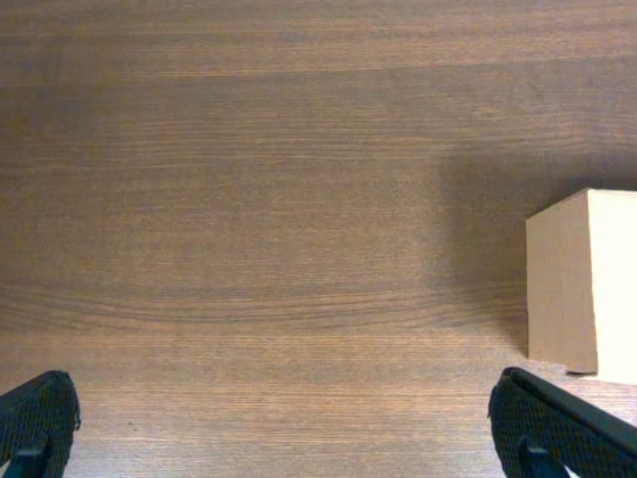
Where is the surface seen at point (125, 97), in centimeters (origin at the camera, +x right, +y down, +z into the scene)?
(-21.7, -15.9, 47.0)

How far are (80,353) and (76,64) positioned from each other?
0.33 m

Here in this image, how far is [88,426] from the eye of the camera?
39.2 cm

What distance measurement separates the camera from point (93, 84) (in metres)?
0.47

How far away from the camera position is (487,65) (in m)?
0.47

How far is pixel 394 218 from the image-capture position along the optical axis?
0.43 m

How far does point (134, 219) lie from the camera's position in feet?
1.44

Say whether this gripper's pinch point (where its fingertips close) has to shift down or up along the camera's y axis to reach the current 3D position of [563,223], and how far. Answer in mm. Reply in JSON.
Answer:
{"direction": "up", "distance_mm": 46}

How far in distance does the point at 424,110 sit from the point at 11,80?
0.47 meters

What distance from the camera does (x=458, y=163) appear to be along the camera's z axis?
1.464 ft

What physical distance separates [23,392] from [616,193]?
38.4cm

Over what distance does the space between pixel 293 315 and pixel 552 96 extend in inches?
13.80

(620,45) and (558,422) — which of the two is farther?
(620,45)

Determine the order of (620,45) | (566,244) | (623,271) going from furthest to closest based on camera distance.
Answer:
(620,45) → (566,244) → (623,271)

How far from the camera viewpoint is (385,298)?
1.367ft

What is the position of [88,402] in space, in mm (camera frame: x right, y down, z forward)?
(-221, 157, 397)

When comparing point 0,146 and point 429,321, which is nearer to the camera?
point 429,321

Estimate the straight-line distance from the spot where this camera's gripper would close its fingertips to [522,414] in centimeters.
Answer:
4.8

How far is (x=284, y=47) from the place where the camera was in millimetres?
481

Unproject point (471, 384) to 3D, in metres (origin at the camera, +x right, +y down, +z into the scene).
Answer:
(0.138, 0.132, 0.399)

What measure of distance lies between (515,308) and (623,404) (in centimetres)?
12.0

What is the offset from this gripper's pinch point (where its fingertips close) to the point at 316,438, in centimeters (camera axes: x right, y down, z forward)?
(0.5, 14.7, 29.4)

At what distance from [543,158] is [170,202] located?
0.38 metres

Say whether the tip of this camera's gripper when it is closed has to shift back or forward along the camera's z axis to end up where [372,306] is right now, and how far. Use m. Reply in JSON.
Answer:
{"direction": "forward", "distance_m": 0.320}

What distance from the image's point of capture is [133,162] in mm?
452

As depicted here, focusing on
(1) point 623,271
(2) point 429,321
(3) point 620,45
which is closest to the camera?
(1) point 623,271

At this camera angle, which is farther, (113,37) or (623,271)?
(113,37)
